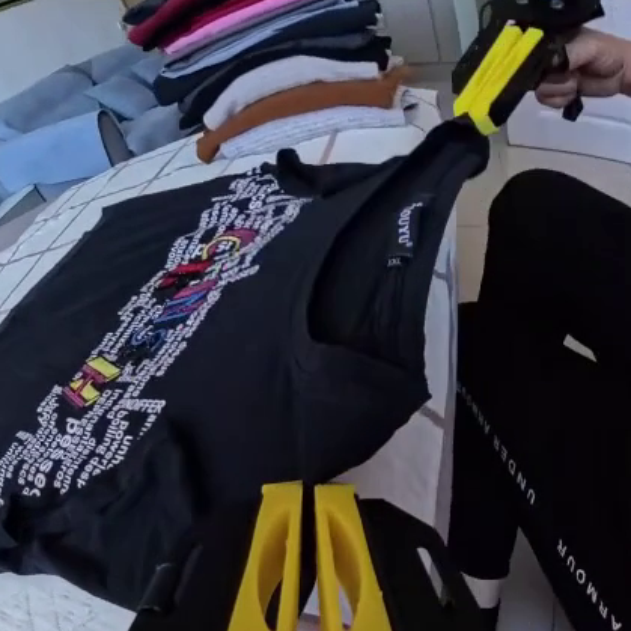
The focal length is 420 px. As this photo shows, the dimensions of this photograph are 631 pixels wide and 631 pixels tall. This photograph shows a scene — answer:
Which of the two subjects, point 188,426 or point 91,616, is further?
point 188,426

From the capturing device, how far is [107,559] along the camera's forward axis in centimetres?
23.6

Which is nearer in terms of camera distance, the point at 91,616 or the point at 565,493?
the point at 91,616

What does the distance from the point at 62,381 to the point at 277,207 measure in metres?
0.335

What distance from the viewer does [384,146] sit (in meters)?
0.662

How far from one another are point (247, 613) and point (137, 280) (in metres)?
0.520

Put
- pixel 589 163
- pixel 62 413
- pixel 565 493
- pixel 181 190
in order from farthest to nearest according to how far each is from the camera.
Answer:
pixel 589 163
pixel 181 190
pixel 62 413
pixel 565 493

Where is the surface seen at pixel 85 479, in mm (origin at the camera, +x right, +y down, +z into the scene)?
(-192, 121, 299)

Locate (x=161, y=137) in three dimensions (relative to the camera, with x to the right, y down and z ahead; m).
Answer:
(-0.794, -1.032, 2.259)

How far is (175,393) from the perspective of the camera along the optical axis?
0.348 m

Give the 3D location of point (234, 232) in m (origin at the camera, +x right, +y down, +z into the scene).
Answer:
(-0.098, -0.107, 0.540)

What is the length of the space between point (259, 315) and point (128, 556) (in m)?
0.238

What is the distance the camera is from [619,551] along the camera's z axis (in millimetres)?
231

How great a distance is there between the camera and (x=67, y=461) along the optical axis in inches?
12.63

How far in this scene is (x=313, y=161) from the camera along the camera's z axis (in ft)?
2.191

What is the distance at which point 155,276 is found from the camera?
521 mm

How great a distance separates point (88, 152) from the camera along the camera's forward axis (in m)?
1.947

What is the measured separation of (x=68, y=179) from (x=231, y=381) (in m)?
2.267

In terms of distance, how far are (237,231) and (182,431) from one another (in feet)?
0.982

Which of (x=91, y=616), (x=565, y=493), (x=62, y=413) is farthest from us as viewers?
(x=62, y=413)

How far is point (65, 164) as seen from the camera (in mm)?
2007

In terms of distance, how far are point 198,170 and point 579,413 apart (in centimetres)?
76.1

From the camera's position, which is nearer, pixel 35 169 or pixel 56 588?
pixel 56 588
